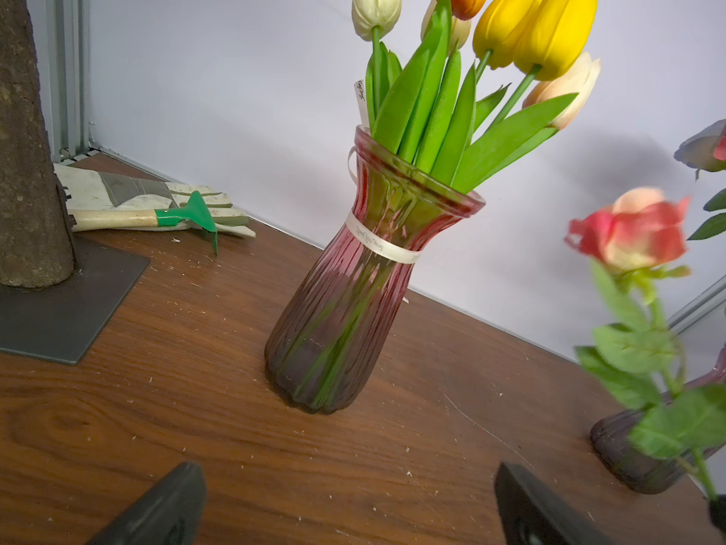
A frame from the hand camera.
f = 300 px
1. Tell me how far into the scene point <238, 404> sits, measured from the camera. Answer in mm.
I'd estimate 248 mm.
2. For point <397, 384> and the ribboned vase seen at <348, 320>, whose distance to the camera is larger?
Probably point <397, 384>.
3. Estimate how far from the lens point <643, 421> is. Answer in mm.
About 211 mm.
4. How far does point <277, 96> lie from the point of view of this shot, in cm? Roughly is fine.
I'd estimate 47 cm.
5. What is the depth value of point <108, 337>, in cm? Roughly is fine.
It's 24 cm away.
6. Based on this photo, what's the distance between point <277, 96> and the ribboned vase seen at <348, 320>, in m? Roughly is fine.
I get 0.38 m.
